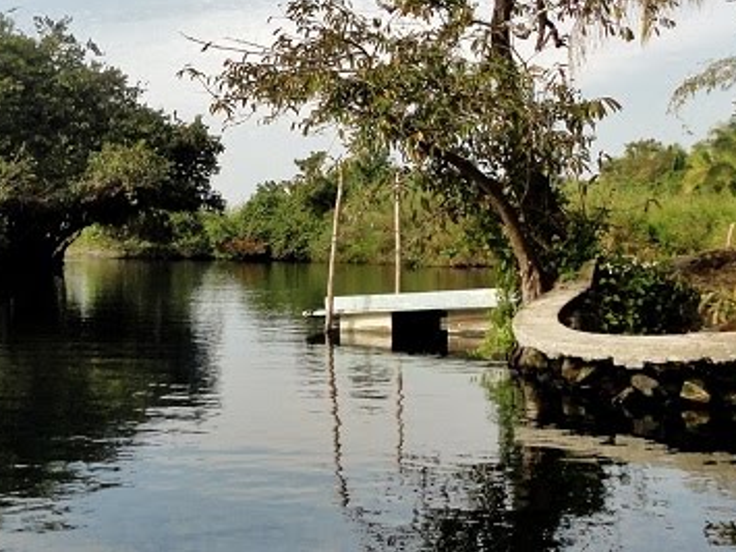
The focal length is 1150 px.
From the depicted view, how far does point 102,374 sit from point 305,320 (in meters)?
11.5

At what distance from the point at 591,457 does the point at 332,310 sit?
12.3 metres

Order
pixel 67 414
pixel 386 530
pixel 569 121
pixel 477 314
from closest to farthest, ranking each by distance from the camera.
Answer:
pixel 386 530 < pixel 67 414 < pixel 569 121 < pixel 477 314

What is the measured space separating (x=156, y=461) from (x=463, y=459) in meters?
3.08

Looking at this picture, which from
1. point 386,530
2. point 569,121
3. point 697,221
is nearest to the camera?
point 386,530

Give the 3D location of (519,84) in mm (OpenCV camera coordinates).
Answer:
(2209, -2838, 17066)

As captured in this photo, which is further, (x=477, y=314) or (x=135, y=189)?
(x=135, y=189)

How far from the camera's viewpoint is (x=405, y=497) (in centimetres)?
1042

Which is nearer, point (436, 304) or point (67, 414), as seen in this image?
point (67, 414)

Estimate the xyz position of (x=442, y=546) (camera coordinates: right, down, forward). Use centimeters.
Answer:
(52, 194, 882)

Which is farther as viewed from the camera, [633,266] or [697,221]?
[697,221]

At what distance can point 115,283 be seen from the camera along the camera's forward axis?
51409 mm

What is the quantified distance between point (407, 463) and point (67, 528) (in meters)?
3.87

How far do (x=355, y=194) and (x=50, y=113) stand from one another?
23.4m

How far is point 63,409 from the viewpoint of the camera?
1482 cm

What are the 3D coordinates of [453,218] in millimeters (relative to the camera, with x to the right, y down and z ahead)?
(1340, -946, 18861)

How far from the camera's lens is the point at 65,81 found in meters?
43.2

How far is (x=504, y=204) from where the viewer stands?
17275mm

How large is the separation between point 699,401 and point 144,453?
6.91 meters

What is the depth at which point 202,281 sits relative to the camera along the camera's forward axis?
51.7 m

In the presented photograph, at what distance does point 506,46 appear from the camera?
18.0 metres

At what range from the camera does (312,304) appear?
36.6 meters

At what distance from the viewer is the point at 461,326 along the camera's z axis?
2661 centimetres
